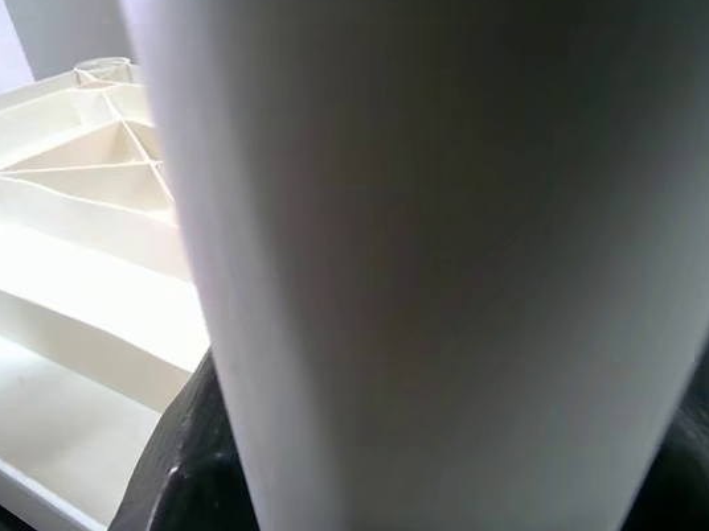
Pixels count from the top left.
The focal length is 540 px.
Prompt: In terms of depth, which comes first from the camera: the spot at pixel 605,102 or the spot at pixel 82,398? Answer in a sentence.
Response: Between the spot at pixel 82,398 and the spot at pixel 605,102, the nearer to the camera turns out to be the spot at pixel 605,102.

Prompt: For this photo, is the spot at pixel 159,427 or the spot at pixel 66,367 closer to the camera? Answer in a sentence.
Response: Of the spot at pixel 159,427 and the spot at pixel 66,367, the shallower in depth is the spot at pixel 159,427.

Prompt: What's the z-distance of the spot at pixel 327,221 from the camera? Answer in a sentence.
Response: By my estimate, the spot at pixel 327,221 is 4.8cm from the camera.

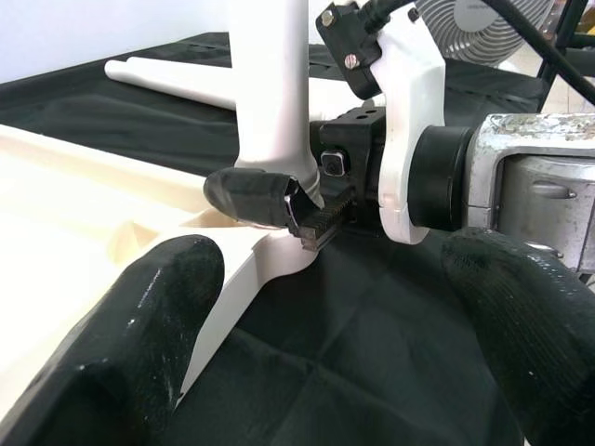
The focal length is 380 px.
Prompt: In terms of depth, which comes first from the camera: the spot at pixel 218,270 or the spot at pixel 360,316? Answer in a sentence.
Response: Between the spot at pixel 360,316 and the spot at pixel 218,270, the nearer to the camera turns out to be the spot at pixel 218,270.

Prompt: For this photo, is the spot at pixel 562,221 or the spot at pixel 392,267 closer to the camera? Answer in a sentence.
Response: Of the spot at pixel 562,221 and the spot at pixel 392,267, the shallower in depth is the spot at pixel 562,221.

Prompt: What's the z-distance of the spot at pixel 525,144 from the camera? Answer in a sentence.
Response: By my estimate, the spot at pixel 525,144 is 11.5cm from the camera.

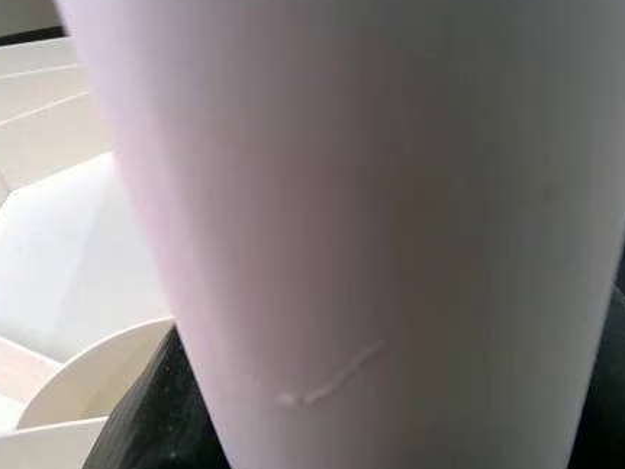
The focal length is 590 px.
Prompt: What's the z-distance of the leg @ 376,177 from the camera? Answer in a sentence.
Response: By my estimate, the leg @ 376,177 is 4.6cm from the camera.

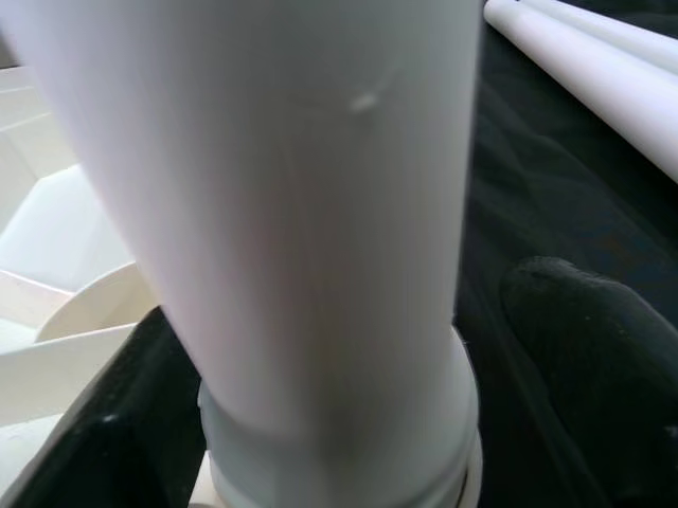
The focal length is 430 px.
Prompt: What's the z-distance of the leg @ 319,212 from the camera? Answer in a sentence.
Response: By my estimate, the leg @ 319,212 is 4.4cm from the camera.

